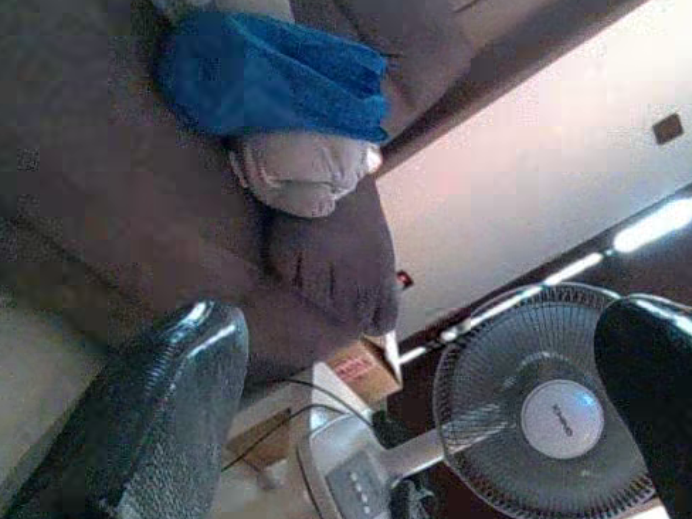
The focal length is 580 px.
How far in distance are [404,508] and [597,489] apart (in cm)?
30.5

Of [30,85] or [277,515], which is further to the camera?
[277,515]

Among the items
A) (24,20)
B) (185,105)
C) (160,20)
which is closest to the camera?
(24,20)

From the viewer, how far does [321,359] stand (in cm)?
105.0

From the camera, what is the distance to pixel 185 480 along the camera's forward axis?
0.073 metres

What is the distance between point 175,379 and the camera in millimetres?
72

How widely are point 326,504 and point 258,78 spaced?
62.9 cm

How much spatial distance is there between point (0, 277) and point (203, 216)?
0.328m

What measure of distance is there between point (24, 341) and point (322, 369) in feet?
1.661

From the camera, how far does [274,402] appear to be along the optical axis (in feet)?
3.473

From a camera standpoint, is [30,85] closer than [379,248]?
Yes

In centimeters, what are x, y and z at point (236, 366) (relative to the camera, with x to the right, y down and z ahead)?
(-1.8, 1.8, 9.7)

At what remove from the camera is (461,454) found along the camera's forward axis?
793 mm

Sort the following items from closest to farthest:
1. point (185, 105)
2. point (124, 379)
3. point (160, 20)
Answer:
point (124, 379), point (185, 105), point (160, 20)

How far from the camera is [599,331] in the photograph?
101mm

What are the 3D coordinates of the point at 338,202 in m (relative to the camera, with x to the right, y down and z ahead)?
(-0.012, -0.098, 1.006)

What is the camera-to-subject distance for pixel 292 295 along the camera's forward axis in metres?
0.955

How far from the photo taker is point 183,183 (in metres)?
0.857

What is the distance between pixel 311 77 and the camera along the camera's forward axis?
887 mm

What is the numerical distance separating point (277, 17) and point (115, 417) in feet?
3.540

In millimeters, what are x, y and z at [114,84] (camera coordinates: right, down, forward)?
(-308, -233, 796)

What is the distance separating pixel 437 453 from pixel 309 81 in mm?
622
